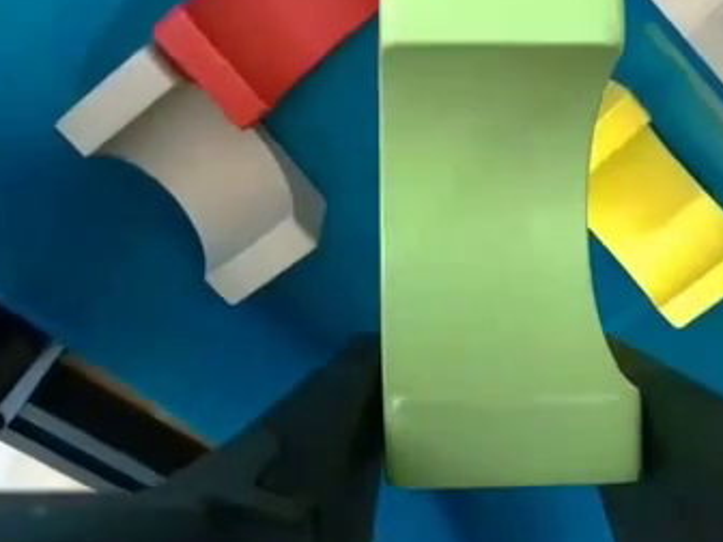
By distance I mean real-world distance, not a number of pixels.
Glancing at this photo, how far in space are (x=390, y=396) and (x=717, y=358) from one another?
0.133 m

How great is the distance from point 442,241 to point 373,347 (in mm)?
21

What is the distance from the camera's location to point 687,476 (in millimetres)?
69

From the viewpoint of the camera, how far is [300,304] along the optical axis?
0.213m

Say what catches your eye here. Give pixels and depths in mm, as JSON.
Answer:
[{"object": "yellow block", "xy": [668, 218], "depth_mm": 173}, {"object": "beige arch block", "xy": [203, 183], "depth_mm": 177}, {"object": "light green arch block", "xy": [493, 237], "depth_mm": 85}, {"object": "blue bin", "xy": [31, 151], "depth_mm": 169}]

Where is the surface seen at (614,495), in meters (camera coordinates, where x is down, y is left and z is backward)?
(0.029, -0.032, -0.088)

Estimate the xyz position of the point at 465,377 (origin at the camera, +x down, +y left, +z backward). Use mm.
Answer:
(13, -12, -82)

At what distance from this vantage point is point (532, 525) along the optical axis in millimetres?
194

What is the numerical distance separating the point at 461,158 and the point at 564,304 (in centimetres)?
2.2

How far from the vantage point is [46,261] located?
0.173m

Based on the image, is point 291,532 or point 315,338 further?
point 315,338

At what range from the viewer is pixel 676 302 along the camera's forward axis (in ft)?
0.576

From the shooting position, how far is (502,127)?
0.085 meters

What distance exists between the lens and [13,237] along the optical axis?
0.168 m

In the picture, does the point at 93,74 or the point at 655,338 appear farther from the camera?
the point at 655,338

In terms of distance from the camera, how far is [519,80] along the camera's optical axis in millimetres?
80

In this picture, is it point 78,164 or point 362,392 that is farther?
point 78,164
